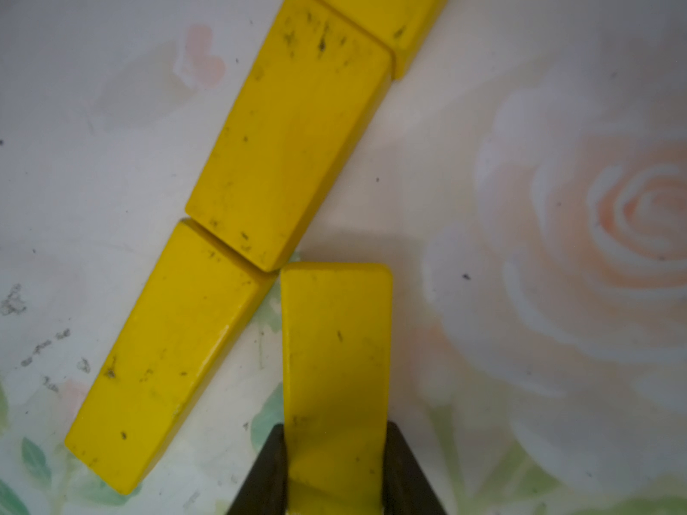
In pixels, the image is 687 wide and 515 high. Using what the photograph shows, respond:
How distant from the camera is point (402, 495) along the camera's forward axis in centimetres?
6.4

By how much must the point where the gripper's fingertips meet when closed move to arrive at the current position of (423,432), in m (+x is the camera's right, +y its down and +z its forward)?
(0.030, 0.002, 0.004)

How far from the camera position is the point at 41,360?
4.32 inches

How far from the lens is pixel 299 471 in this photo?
0.09 metres

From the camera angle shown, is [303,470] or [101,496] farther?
[101,496]

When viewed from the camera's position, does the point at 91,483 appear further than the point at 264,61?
Yes

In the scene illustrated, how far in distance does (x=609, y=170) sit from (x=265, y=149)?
9.3 cm

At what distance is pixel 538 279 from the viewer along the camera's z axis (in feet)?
0.29

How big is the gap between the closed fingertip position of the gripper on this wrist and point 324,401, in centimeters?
1.4

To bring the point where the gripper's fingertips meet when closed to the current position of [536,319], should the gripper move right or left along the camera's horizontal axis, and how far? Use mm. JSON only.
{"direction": "right", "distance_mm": 61}

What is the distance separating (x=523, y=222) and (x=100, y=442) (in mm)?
154

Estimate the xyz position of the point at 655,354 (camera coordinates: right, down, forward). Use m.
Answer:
(0.090, 0.026, 0.086)

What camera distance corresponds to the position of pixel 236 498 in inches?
2.44

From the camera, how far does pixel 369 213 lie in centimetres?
9.0

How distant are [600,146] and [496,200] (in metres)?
0.03

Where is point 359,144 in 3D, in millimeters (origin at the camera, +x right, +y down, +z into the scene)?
(5, -31, 88)

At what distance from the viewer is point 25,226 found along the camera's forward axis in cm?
10.3

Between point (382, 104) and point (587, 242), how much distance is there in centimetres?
6.9

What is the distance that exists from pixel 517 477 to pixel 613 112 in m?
0.11

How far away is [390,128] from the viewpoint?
8.7 cm

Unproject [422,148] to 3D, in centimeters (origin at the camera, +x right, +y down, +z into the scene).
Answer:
(2.3, -2.9, 8.6)

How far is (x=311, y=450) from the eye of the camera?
0.09m

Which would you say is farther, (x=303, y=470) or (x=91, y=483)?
(x=91, y=483)

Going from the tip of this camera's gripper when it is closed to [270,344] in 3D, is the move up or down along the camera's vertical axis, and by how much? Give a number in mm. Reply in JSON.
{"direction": "up", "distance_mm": 25}

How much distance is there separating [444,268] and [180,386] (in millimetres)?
91
